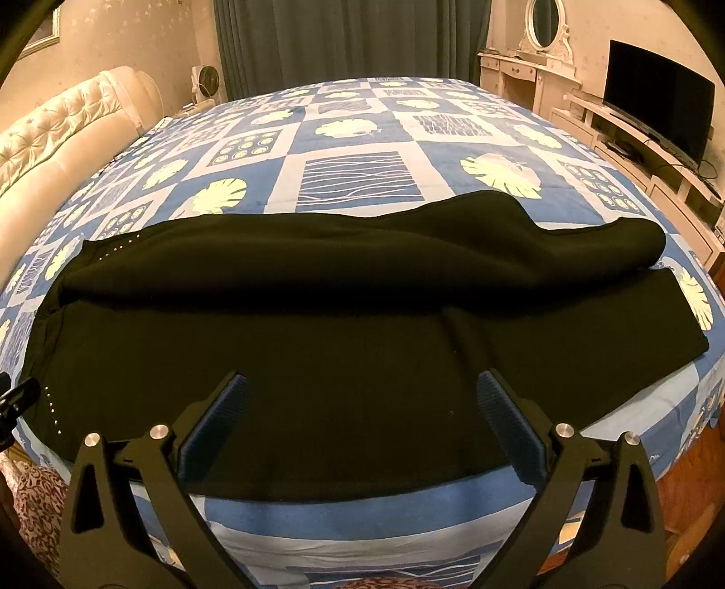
<question>Give me the range from the camera to pixel <159, 216>. (Unit: millimeters) Number only.</question>
<answer>347</answer>
<question>What's the depth to pixel <168, 273>, in millimeters? Number only.</question>
<answer>208</answer>
<question>quick q: pixel <449, 282> farther from cam than pixel <314, 110>? Write 1 for yes and 0 for no.</question>
<answer>0</answer>
<question>What is the depth value of pixel <432, 152>, in millimeters? Number only.</question>
<answer>399</answer>
<question>What's the camera depth reading for pixel <261, 224>, in millimeters? Number only.</question>
<answer>253</answer>
<question>Report the point-to-point distance between pixel <168, 273> and pixel <261, 224>. (Unit: millimeters) Number only.</question>
<answer>103</answer>
<question>Estimate depth: pixel <501, 384>. (Unit: millimeters) Number only.</question>
<answer>91</answer>
